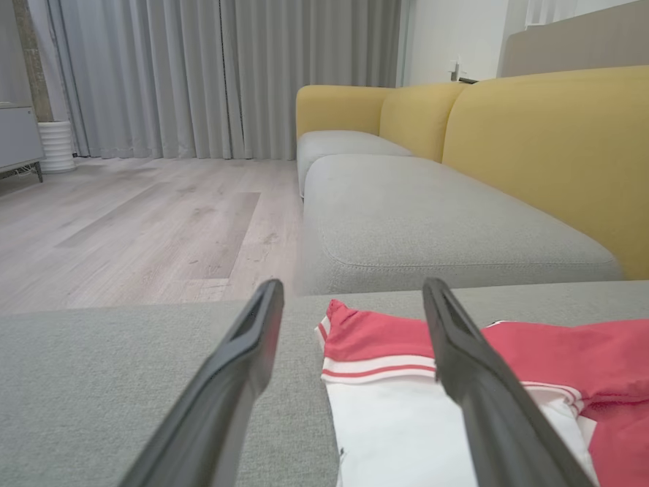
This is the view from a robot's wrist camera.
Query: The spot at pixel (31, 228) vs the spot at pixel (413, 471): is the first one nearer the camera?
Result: no
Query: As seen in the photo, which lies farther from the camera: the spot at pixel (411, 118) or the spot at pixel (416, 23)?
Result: the spot at pixel (416, 23)
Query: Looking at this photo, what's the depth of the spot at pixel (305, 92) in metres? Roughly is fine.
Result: 2.7 m
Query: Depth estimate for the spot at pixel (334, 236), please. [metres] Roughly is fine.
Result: 0.6 m
